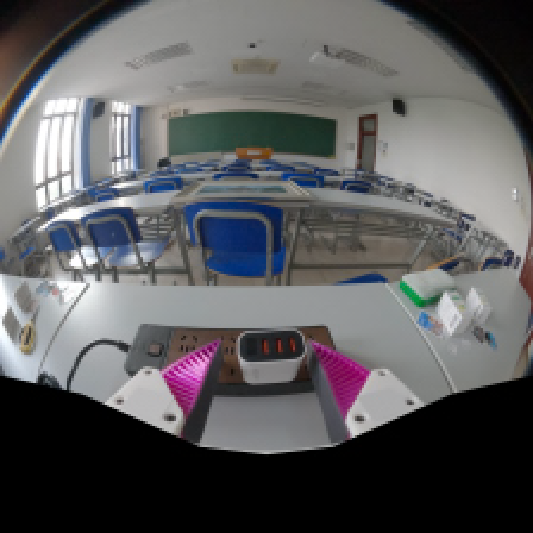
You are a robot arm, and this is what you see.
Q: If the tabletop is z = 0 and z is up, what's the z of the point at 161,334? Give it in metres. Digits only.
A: 0.035
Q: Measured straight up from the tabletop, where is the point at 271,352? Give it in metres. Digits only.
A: 0.086
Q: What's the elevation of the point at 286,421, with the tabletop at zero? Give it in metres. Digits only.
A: 0.000
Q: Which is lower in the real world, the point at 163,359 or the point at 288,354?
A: point at 163,359
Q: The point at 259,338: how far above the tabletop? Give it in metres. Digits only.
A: 0.090
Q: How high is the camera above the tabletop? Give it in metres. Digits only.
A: 0.211
